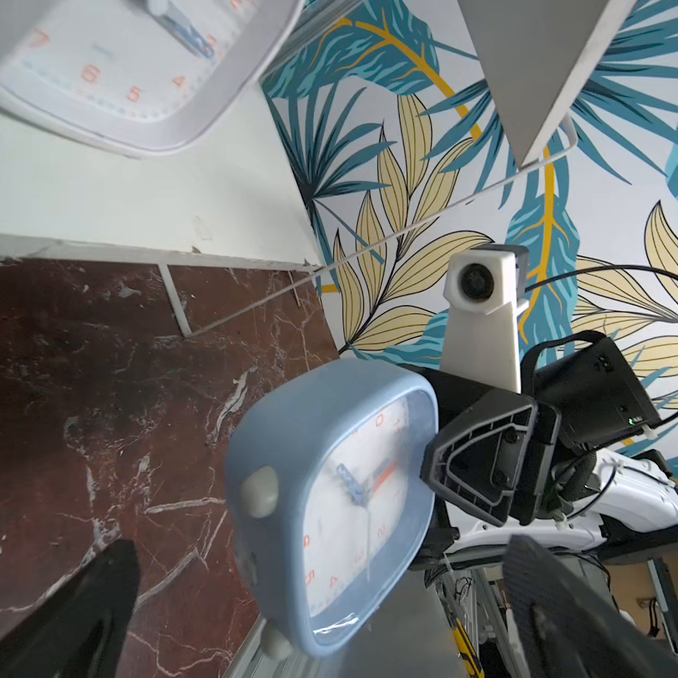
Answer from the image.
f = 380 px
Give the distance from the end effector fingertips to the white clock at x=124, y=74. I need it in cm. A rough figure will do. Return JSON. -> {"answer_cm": 15}
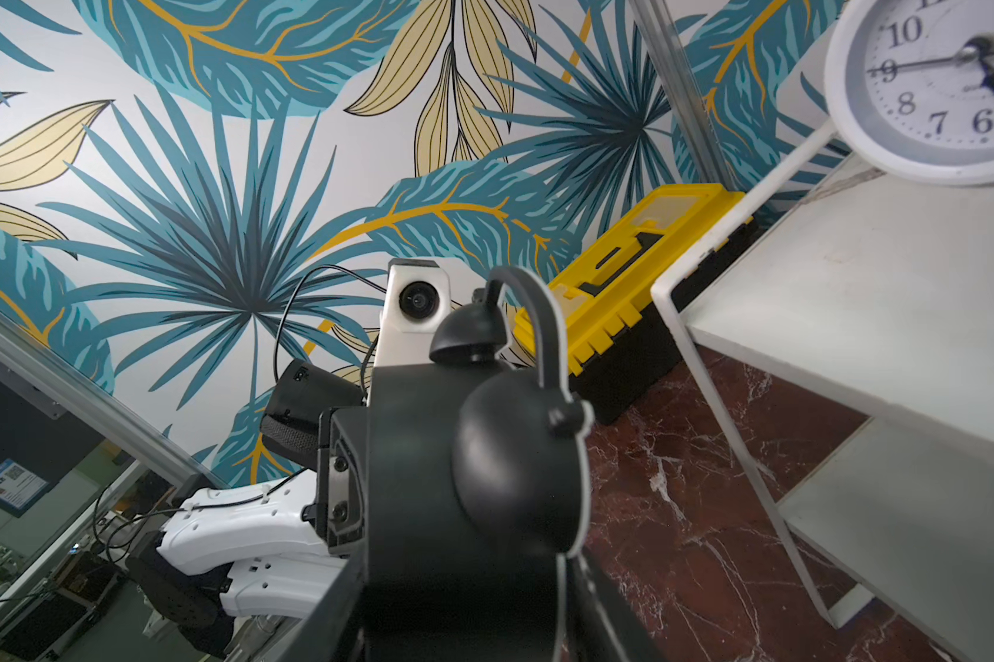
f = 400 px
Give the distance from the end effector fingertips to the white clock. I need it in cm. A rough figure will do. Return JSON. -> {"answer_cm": 22}
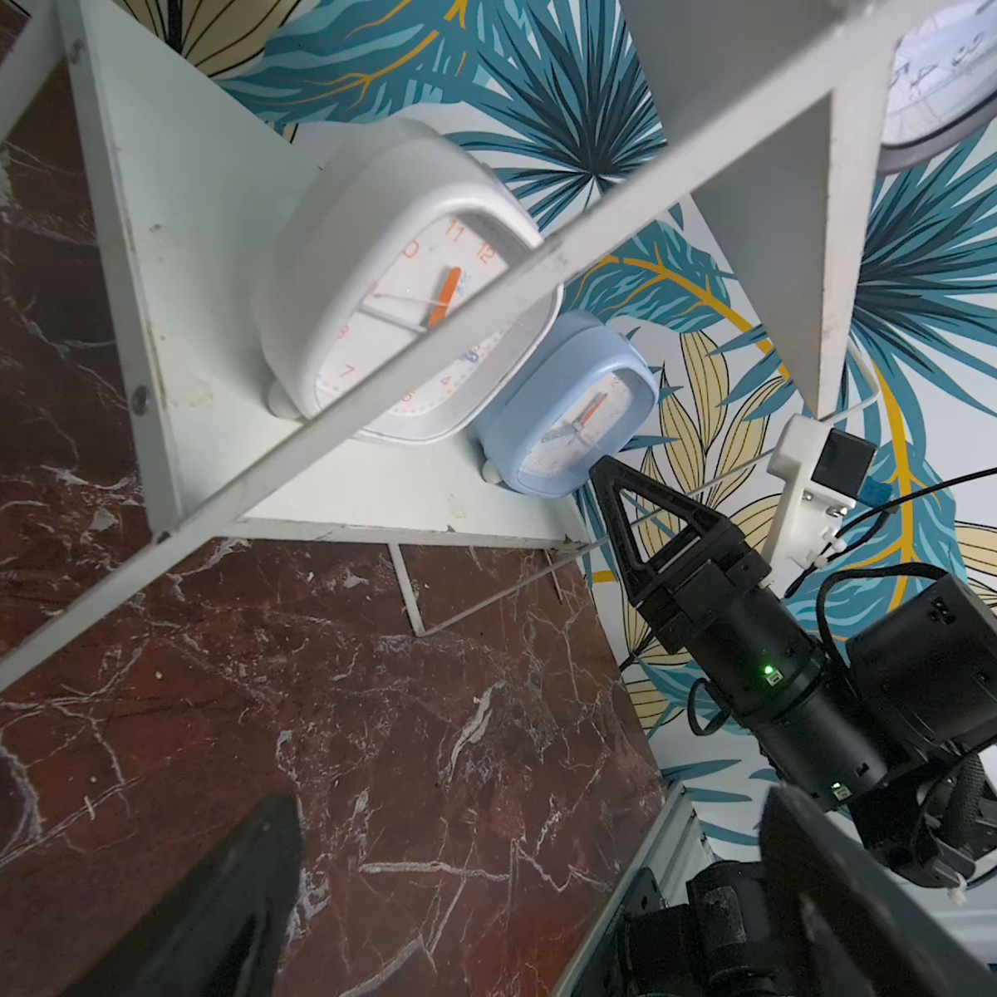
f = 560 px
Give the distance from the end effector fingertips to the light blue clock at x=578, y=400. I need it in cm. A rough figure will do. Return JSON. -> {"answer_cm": 21}
